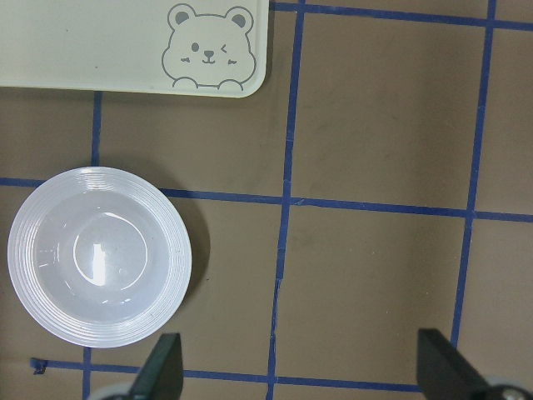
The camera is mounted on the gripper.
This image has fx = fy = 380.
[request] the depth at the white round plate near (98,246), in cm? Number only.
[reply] 49.4
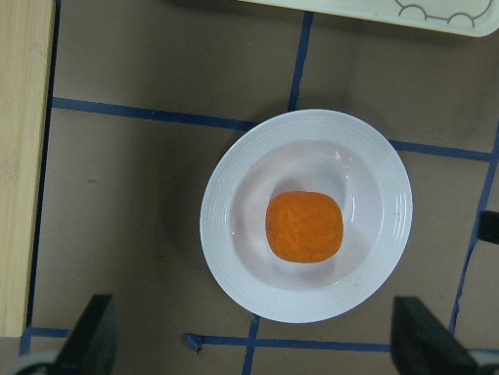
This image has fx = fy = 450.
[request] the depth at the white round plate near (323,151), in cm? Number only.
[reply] 46.3
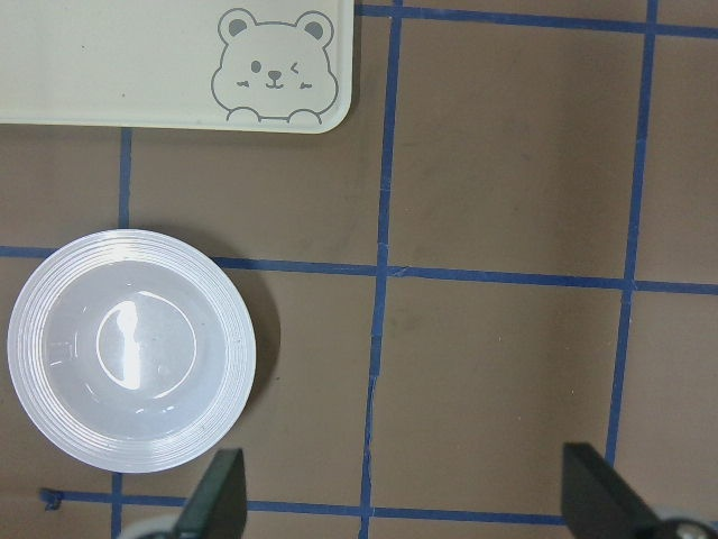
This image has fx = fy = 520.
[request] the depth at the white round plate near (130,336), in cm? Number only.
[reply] 49.3
